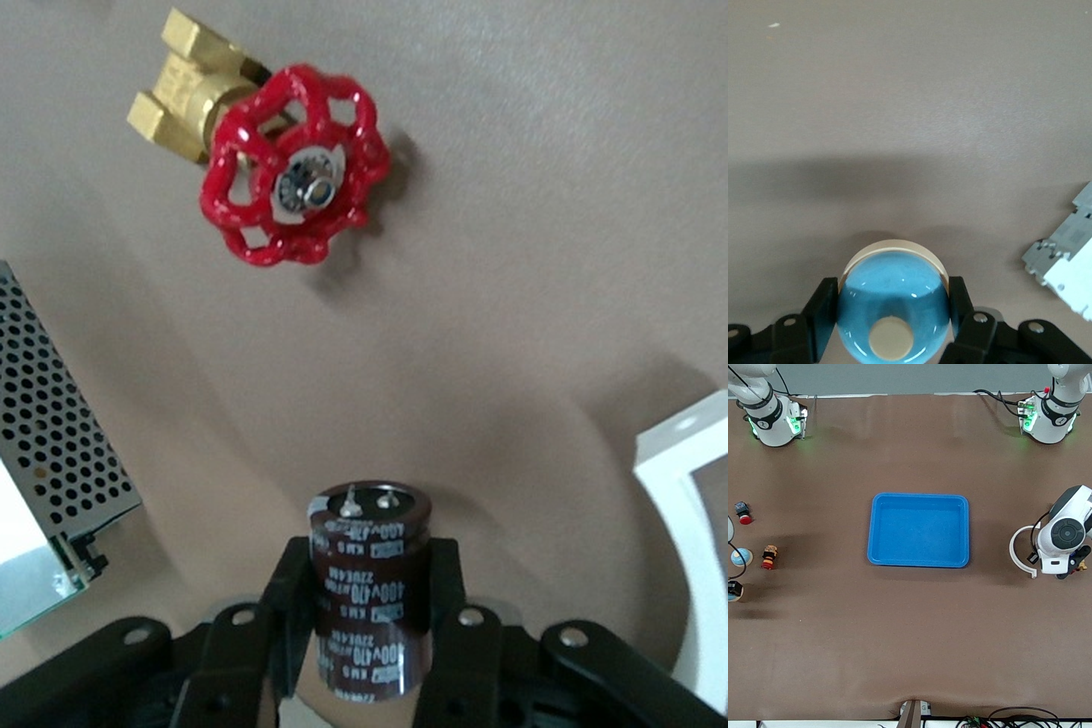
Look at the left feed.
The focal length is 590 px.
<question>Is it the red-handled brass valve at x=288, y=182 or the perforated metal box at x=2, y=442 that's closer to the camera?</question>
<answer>the red-handled brass valve</answer>
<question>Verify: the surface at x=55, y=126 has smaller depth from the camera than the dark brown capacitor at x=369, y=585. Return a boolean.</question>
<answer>false</answer>
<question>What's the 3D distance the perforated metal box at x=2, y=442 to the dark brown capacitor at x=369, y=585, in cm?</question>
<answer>~13.5 cm</answer>
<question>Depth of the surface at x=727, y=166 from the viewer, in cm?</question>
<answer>~13.4 cm</answer>
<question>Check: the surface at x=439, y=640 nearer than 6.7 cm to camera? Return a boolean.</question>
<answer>false</answer>
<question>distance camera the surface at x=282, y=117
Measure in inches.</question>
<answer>~5.6 in</answer>
